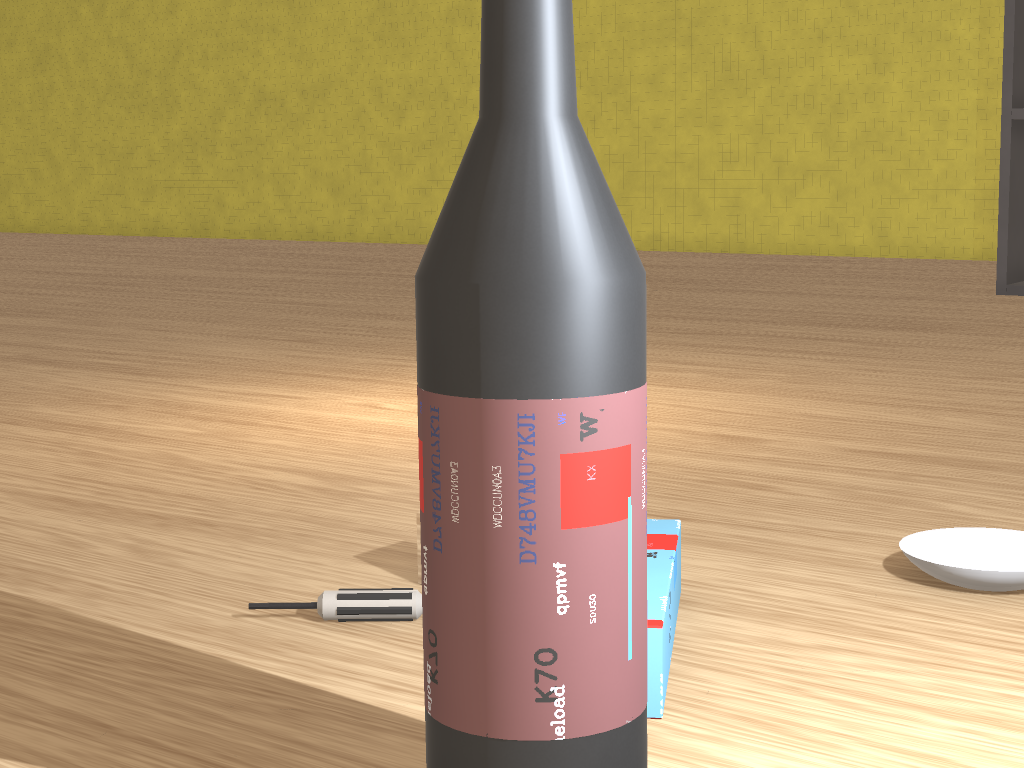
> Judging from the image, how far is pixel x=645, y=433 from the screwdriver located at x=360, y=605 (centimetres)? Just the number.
28.7
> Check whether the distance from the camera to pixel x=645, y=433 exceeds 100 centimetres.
nope
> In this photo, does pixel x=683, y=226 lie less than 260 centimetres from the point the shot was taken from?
nope
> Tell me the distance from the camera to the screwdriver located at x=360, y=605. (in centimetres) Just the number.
76.3
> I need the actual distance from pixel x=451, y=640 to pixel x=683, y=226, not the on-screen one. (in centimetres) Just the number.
304.7
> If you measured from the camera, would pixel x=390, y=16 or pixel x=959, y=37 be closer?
pixel x=959, y=37
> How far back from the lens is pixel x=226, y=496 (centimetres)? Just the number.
105.7
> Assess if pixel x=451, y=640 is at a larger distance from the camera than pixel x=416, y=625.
nope
